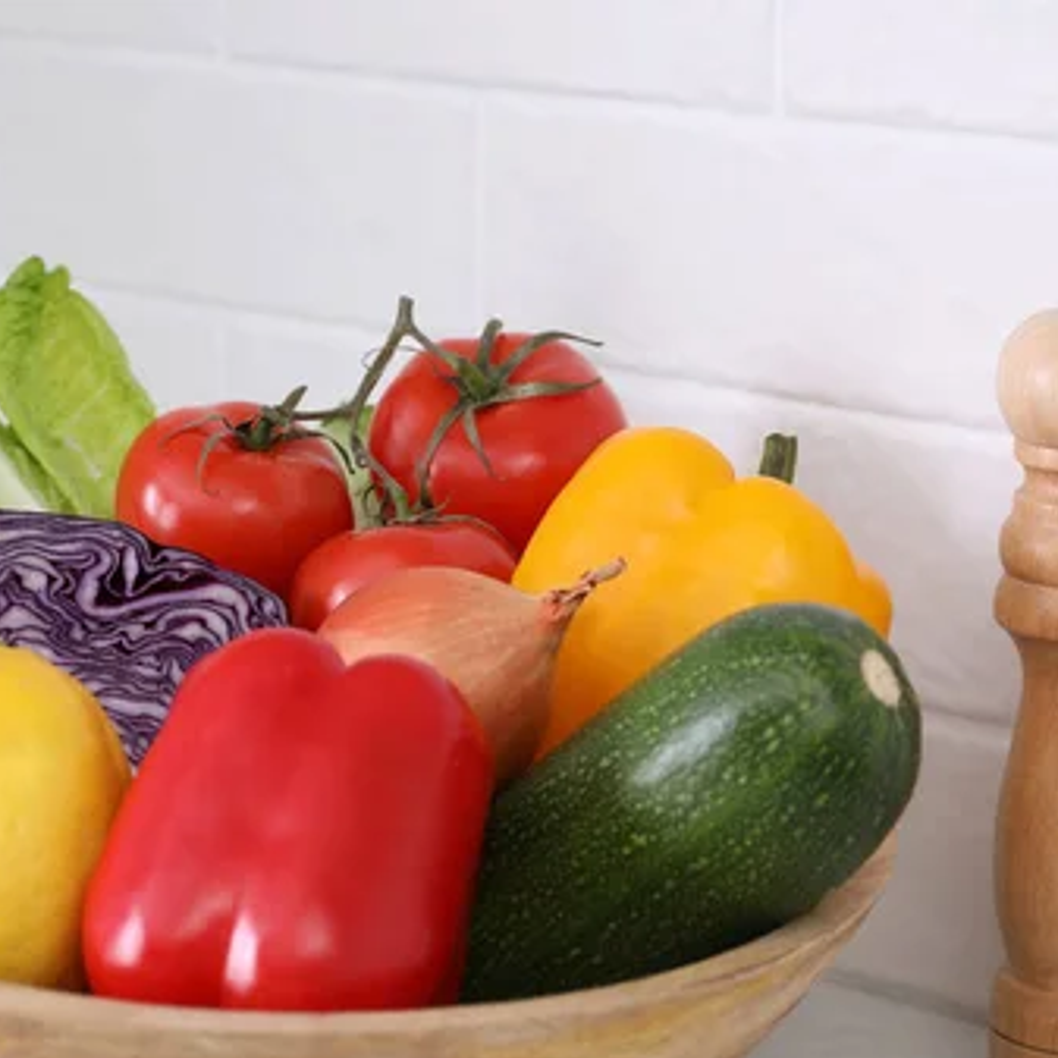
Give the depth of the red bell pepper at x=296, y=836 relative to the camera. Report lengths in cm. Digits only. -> 93.2
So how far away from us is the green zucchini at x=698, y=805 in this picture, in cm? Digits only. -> 94.9
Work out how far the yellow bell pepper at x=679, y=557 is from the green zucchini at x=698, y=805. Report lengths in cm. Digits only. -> 11.4
